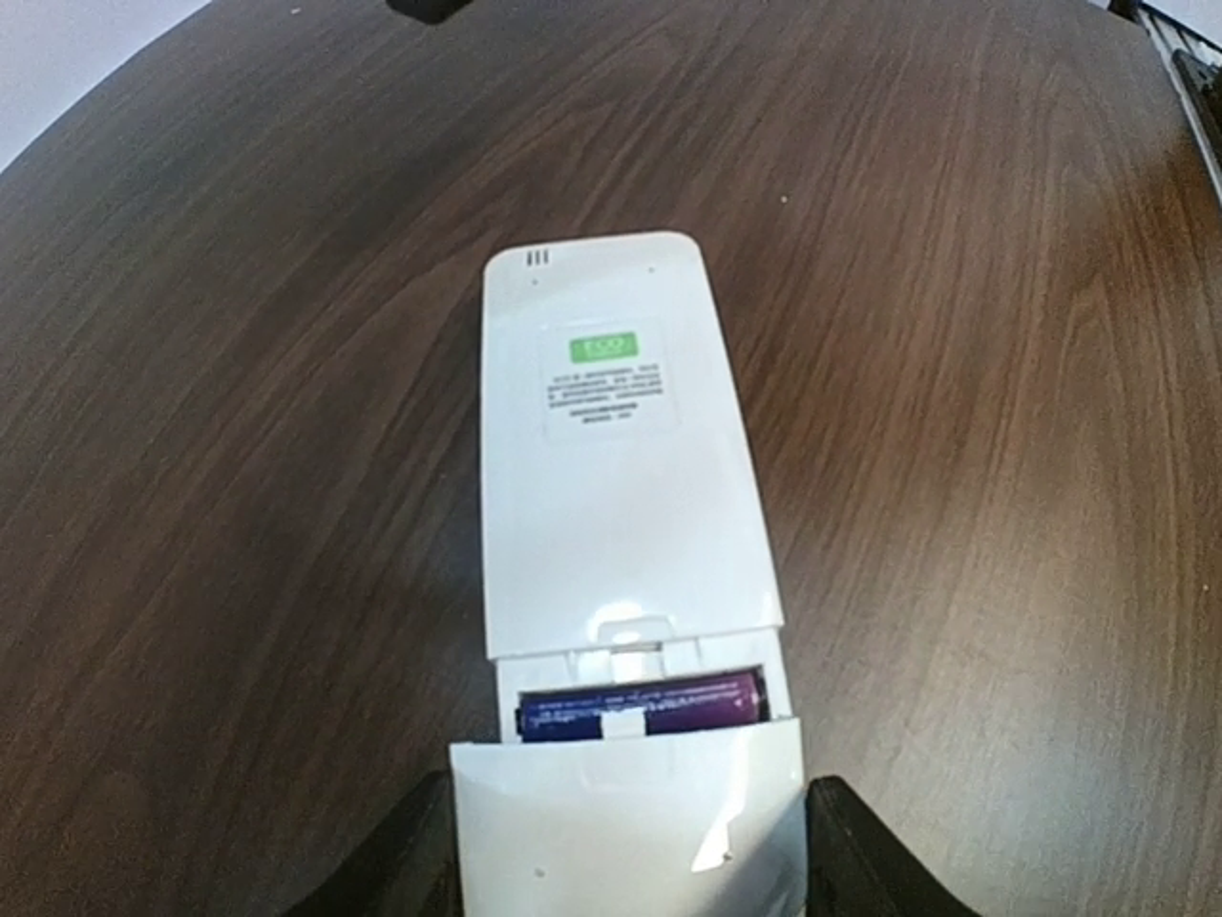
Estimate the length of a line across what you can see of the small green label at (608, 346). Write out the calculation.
True span ≈ 1.4 cm
Opposite edges: (572, 351), (636, 343)
Span in pixels = √((636 − 572)² + (351 − 343)²) = 64 px
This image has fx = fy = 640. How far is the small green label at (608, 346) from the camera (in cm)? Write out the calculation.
Distance from the camera = focal length × true span / span in pixels = 640 × 1.4 / 64 = 14.0 cm
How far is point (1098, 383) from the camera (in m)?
0.15
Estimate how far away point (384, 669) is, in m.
0.13
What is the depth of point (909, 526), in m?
0.14
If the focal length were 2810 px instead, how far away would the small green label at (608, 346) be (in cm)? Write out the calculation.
Distance from the camera = focal length × true span / span in pixels = 2810 × 1.4 / 64 = 61.5 cm
